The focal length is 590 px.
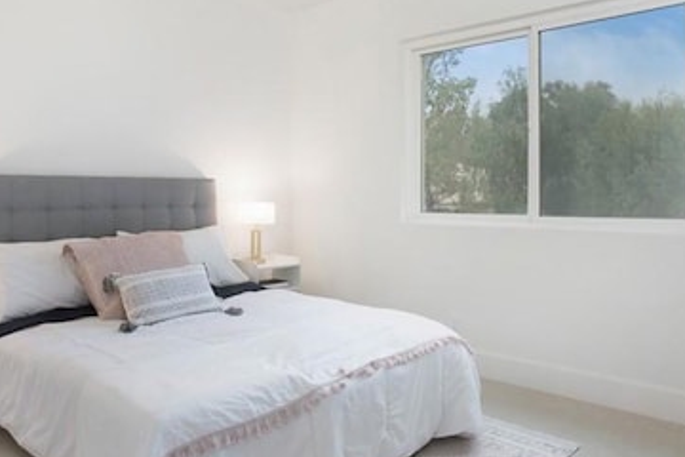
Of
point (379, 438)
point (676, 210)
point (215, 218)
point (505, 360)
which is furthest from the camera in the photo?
point (215, 218)

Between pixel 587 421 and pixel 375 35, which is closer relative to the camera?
pixel 587 421

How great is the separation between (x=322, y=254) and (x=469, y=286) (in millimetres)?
1367

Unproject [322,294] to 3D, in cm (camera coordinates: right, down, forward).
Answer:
(-14, 50, 474)

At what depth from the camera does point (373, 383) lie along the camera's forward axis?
2.35 m

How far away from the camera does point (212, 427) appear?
193 cm

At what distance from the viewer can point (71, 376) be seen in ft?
7.51

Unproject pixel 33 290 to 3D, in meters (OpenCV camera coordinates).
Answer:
(-1.52, 0.30, 3.14)

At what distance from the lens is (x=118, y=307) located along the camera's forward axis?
3020 mm

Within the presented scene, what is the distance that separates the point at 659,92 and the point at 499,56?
1050 mm

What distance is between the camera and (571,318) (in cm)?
329

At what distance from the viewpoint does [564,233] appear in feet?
10.8

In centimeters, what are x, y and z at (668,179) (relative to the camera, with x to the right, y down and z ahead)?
(172, -25, 297)

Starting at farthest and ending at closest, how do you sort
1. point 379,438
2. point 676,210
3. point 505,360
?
point 505,360 → point 676,210 → point 379,438

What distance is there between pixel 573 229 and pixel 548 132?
0.62 metres

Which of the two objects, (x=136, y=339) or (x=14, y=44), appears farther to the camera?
(x=14, y=44)

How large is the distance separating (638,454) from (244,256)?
2.93 m

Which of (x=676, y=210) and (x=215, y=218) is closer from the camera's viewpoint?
(x=676, y=210)

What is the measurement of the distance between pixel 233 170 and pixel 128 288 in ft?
5.80

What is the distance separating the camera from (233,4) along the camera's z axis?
175 inches

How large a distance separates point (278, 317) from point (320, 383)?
0.76m

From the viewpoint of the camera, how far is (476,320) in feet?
12.3

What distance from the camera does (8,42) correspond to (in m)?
3.44
